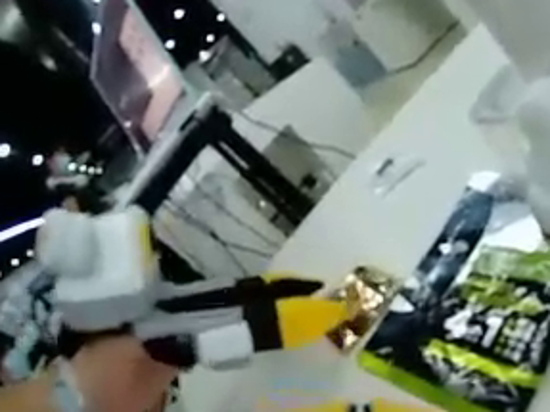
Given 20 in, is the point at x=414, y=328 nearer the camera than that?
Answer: Yes
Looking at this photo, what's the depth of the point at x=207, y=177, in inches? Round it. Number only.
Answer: 69
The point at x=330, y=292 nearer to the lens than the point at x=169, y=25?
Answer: Yes
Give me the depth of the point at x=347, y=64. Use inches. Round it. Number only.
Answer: 157
